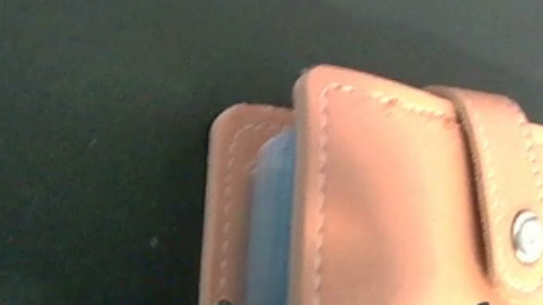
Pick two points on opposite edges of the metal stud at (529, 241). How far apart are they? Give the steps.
Real size ~ 1.0 cm
Edges: (529, 212), (529, 264)
Apparent size = 264 - 212 = 52 px
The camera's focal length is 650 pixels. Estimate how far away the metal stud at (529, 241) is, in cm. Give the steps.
Distance = focal length * real size / apparent size = 650 * 1.0 / 52 = 12.5 cm
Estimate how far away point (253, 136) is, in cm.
11.1
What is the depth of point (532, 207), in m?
0.133
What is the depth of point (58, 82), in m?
0.095
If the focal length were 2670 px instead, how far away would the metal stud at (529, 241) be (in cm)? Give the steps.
Distance = focal length * real size / apparent size = 2670 * 1.0 / 52 = 51.3 cm
